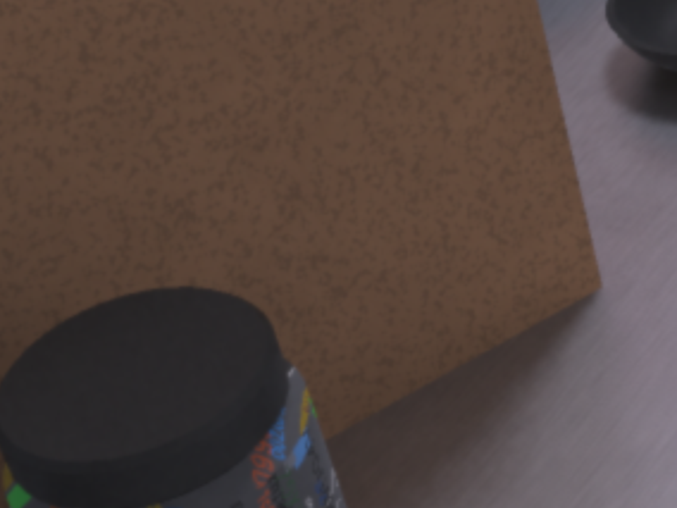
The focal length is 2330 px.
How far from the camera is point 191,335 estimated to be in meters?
0.552

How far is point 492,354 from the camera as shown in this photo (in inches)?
27.50

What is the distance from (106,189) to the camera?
24.29 inches

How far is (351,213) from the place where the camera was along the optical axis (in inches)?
25.87

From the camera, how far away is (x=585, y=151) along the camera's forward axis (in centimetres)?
77.9

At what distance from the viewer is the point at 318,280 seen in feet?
2.167

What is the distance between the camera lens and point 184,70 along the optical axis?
0.614 meters
